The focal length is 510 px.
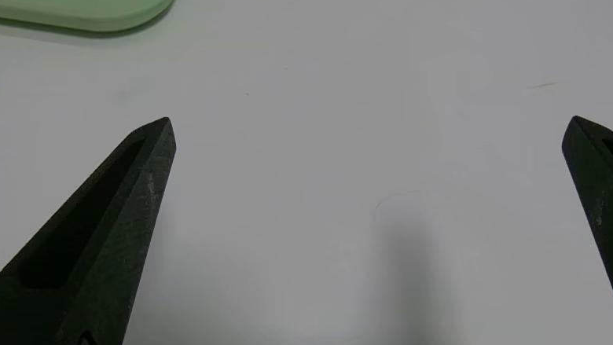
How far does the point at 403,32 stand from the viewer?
0.887ft

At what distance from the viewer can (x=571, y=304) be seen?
0.187 m

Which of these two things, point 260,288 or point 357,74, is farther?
point 357,74

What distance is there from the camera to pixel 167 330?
0.557 ft

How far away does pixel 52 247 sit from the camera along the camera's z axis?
0.271 feet

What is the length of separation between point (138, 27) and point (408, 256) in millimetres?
171

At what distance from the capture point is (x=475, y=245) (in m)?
0.198

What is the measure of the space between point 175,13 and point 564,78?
0.674 feet

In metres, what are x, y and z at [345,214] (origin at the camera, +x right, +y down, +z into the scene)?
(0.015, 0.017, 0.201)

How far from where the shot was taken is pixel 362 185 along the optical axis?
0.688 feet

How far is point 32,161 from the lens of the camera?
0.664 feet

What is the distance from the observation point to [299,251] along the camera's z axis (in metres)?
0.190

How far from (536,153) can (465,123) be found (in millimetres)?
34

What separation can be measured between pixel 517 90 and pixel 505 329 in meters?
0.126

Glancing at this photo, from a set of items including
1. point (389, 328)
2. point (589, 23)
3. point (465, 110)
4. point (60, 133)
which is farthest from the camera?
point (589, 23)

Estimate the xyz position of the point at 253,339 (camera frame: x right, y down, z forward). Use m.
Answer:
(-0.017, 0.055, 0.170)

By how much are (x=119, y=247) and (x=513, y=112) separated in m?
0.207

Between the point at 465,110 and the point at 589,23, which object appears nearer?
the point at 465,110

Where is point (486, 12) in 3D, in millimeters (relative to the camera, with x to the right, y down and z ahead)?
(104, -92, 288)

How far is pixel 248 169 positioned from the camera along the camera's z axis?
0.688 ft

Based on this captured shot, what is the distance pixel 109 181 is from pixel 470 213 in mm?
152

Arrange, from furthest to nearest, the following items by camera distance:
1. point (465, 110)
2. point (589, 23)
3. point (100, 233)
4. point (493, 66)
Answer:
point (589, 23) → point (493, 66) → point (465, 110) → point (100, 233)

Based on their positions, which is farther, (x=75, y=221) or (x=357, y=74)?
(x=357, y=74)
